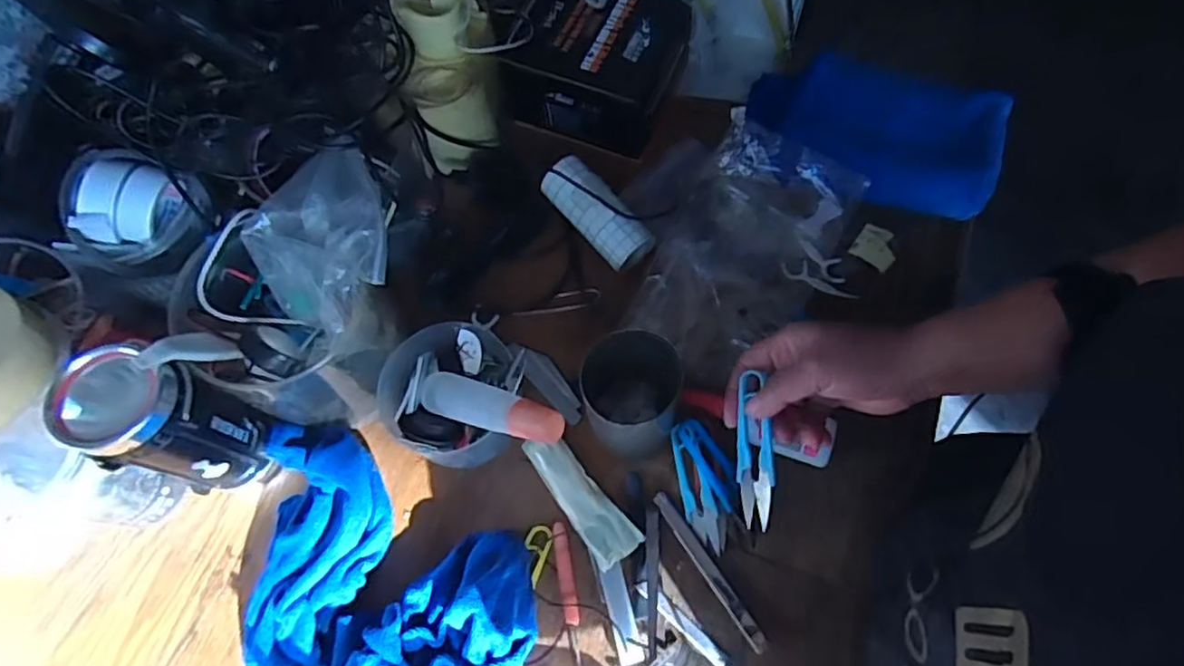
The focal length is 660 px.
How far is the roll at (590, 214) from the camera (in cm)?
55.4
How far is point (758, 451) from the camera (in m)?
0.404
